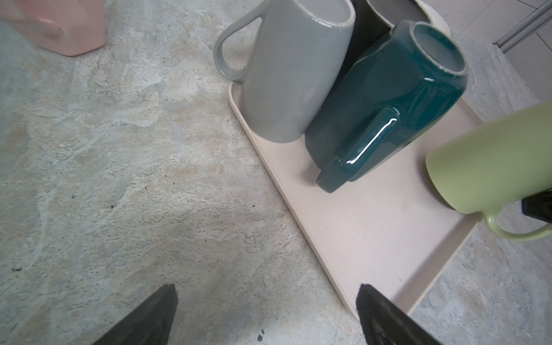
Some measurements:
[request] From the camera's view, which way should the pink mug at (x=64, y=25) be slid if it is meant to get closer to the green mug at (x=491, y=168) sideways: left or right?
[reply] right
[request] Turning the photo upside down by spinning it 180 degrees, on which side would the pink mug at (x=64, y=25) appear, left or right?
[reply] right
[request] From the camera's view, which side of the green mug at (x=491, y=168), left or right, is nearer to the gripper?
[reply] left
